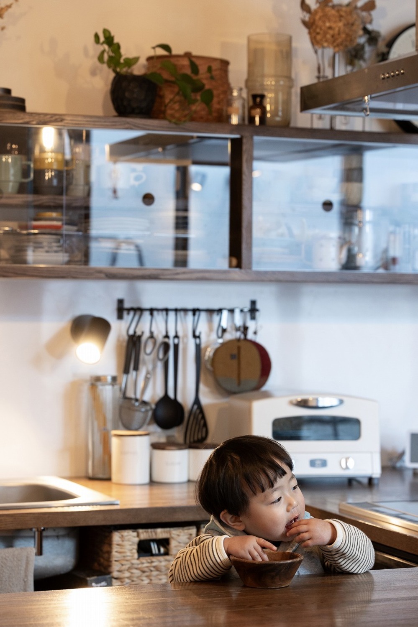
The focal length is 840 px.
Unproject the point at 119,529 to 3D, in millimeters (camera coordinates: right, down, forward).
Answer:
(-246, 592, 2289)

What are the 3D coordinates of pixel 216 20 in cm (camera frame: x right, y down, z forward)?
(3, -102, 290)

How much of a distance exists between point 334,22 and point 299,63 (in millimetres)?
316

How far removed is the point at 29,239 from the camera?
97.7 inches

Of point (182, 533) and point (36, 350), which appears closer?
point (182, 533)

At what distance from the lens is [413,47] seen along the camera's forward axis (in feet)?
9.87

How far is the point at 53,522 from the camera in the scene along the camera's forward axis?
2.20 m

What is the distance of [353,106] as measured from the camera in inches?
82.7

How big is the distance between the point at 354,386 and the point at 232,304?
55cm

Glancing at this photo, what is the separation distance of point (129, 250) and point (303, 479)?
2.98 ft

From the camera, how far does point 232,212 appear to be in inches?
104

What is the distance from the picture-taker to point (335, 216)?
2.74 m

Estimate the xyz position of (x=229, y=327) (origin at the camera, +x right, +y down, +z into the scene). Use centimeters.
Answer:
(7, 5, 294)

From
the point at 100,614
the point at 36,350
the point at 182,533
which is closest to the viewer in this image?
the point at 100,614

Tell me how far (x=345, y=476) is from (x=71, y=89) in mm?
1541

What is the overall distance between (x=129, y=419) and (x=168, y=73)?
1125mm

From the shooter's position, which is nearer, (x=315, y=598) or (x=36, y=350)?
(x=315, y=598)

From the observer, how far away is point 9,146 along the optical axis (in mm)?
2475

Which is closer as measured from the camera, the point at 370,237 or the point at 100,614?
the point at 100,614

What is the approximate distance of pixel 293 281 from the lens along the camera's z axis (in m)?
2.66

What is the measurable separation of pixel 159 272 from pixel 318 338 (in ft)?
2.49

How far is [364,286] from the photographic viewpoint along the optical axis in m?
3.07

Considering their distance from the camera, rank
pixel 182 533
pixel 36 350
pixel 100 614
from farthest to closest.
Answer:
pixel 36 350, pixel 182 533, pixel 100 614
